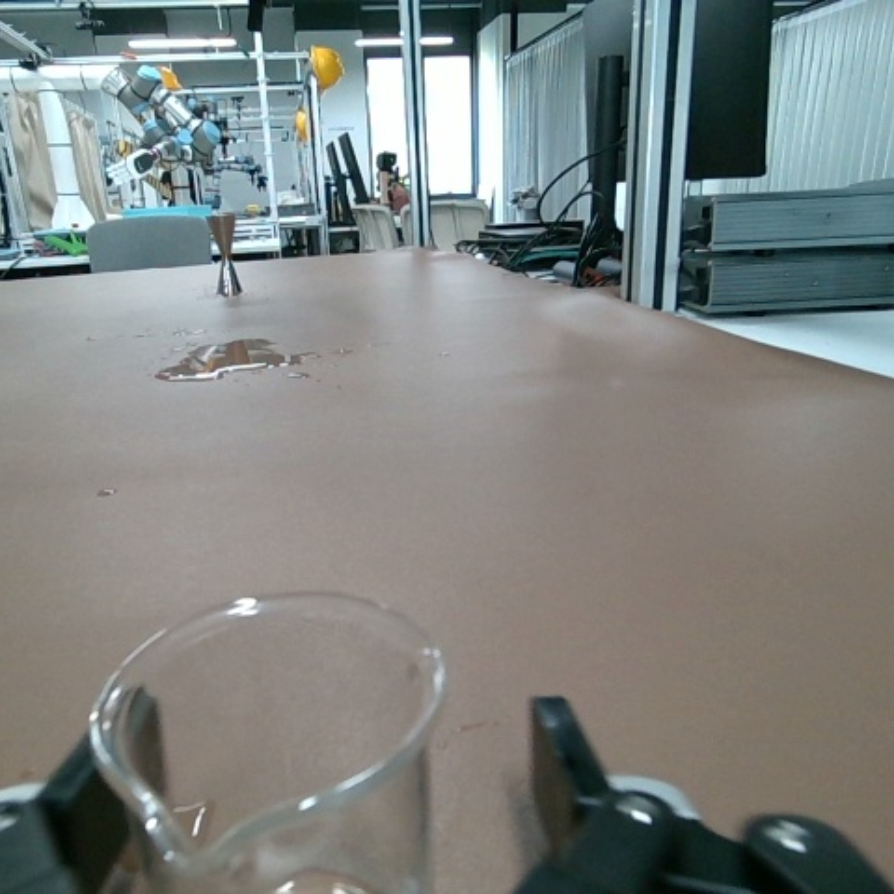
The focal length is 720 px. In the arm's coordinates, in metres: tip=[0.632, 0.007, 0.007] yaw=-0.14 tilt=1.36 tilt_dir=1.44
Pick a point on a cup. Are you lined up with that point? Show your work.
Cup: at (263, 731)
Spot straight below the gripper: (346, 763)
Offset right in the image ≈ -0.022 m
Offset up in the image ≈ 0.011 m
Image right, in the arm's axes = (cos(yaw), sin(yaw)) = (cos(-0.14), sin(-0.14)) = (0.990, -0.140)
Image up, in the arm's axes = (-sin(yaw), cos(yaw)) = (0.140, 0.990)
Move = offset right × image right + offset up × image up = -0.022 × (0.990, -0.140) + 0.011 × (0.140, 0.990) = (-0.020, 0.014) m
Goal = tip + move = (0.632, 0.007) + (-0.020, 0.014) = (0.612, 0.021) m
Distance to move = √((-0.020)² + 0.014²) = 0.024 m
Lined up (within 0.02 m)? 0.024 ≥ 0.02, so no
